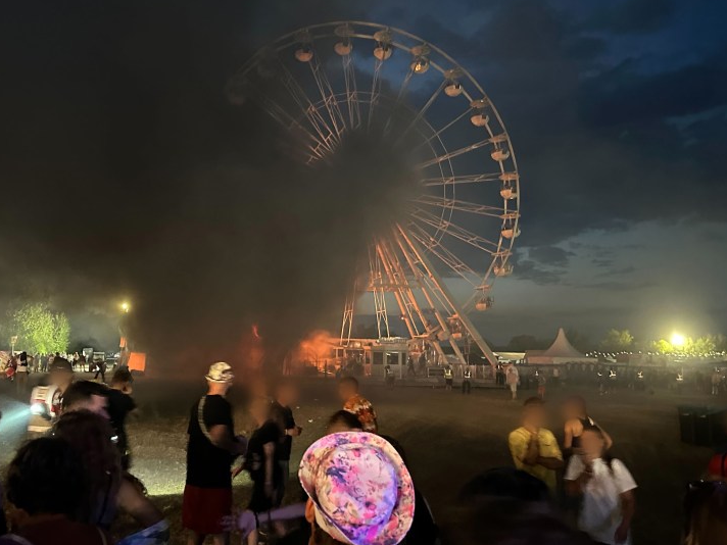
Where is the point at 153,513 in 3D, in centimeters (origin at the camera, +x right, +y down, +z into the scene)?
(-92, 106, 271)

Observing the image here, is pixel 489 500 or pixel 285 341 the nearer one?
pixel 489 500

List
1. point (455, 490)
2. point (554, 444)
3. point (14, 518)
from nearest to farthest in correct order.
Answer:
point (14, 518), point (455, 490), point (554, 444)

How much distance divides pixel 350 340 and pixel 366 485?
126ft

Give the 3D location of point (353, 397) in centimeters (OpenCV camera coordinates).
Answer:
(-10, 123, 615)

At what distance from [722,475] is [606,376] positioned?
3151 centimetres

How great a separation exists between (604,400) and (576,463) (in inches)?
876

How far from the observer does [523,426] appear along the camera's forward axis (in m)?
5.70

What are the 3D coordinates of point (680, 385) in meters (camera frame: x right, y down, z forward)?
(17.20, 6.15, 34.97)

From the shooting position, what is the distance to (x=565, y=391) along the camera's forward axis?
30.0 meters

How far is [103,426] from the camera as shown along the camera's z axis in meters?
2.61

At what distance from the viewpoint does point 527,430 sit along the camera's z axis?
5523 millimetres

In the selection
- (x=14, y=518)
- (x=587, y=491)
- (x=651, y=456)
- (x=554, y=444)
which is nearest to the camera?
(x=14, y=518)

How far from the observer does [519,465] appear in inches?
221

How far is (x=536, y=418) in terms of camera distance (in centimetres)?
552

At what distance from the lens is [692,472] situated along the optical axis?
34.5ft

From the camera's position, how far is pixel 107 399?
4935 mm

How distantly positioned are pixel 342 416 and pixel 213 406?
1134mm

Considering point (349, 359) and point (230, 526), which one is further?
point (349, 359)

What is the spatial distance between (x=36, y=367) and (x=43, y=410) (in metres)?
30.8

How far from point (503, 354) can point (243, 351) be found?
43.4 metres

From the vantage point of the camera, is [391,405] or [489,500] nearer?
[489,500]

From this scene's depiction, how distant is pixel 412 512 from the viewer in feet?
5.34
